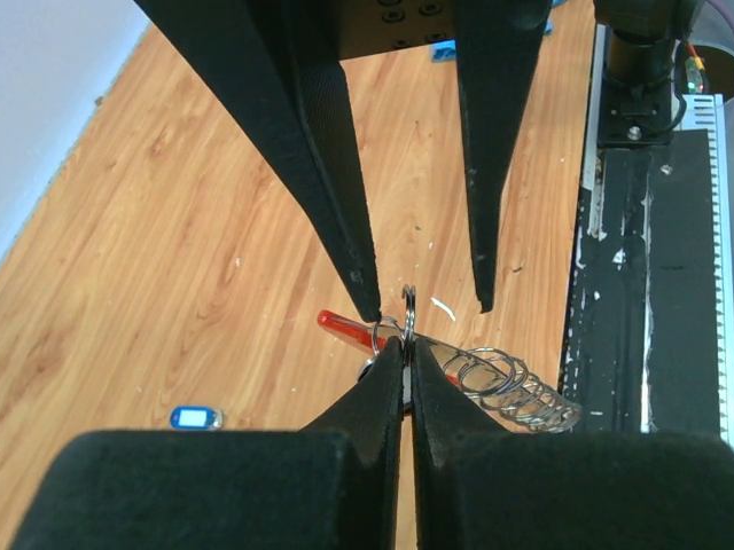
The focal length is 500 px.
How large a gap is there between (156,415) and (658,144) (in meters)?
0.569

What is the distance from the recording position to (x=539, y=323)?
0.430 m

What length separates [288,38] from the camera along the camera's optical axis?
0.094 metres

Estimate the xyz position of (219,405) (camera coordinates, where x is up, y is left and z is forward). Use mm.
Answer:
(-126, 141, 491)

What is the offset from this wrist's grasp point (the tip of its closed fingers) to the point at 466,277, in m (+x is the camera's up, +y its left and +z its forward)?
(0.017, -0.084, 0.324)

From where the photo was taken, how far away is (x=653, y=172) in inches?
18.06

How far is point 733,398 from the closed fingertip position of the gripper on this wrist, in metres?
0.349

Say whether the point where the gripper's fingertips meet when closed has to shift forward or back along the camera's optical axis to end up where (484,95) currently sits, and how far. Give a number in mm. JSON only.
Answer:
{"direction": "back", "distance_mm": 55}

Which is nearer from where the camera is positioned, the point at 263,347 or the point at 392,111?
the point at 263,347

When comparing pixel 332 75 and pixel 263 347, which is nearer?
pixel 332 75

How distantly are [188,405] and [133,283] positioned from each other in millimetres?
180

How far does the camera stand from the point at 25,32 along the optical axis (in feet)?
2.331

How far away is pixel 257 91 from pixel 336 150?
0.025 m

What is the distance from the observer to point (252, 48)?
90 mm

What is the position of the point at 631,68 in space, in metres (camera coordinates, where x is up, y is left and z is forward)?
(0.211, -0.270, 0.482)

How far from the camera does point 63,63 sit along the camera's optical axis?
2.498 ft

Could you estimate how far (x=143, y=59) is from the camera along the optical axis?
818 millimetres

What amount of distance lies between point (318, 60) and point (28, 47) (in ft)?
2.625

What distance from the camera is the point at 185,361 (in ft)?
1.727

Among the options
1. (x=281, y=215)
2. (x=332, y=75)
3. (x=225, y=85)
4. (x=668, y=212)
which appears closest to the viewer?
(x=225, y=85)

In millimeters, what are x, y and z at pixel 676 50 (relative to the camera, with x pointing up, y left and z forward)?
(248, -341, 516)

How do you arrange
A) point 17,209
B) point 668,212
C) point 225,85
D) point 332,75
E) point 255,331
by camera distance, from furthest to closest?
point 17,209 → point 255,331 → point 668,212 → point 332,75 → point 225,85

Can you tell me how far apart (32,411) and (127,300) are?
14.9cm

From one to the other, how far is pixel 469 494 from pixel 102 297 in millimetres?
652

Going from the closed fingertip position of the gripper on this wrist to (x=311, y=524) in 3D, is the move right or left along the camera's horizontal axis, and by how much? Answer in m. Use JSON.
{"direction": "left", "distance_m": 0.016}

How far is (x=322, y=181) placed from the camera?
108 millimetres

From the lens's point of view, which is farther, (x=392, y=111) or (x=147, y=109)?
(x=147, y=109)
